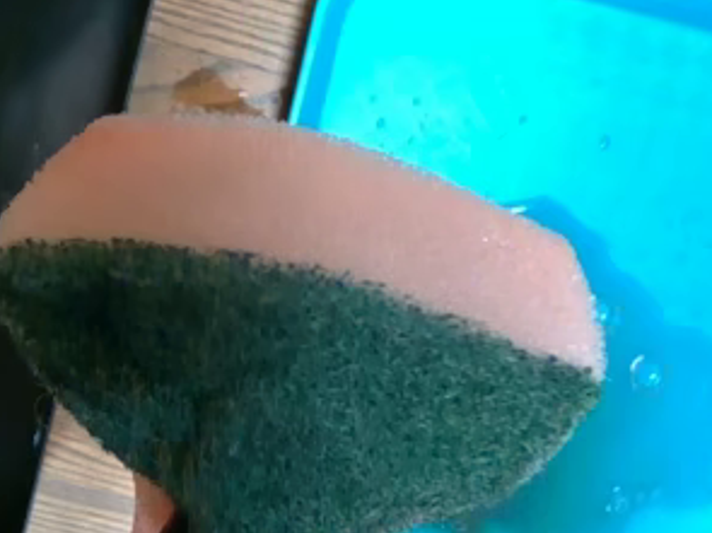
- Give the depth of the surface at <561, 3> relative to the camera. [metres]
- 0.330 metres.
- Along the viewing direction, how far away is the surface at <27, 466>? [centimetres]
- 32.2 centimetres.
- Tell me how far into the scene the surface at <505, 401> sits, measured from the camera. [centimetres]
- 6.8 centimetres.
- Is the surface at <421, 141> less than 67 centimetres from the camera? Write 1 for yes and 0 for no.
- 1
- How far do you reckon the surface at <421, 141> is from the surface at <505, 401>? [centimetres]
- 26.9 centimetres.
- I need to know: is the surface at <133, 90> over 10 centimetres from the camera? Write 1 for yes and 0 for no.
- 1
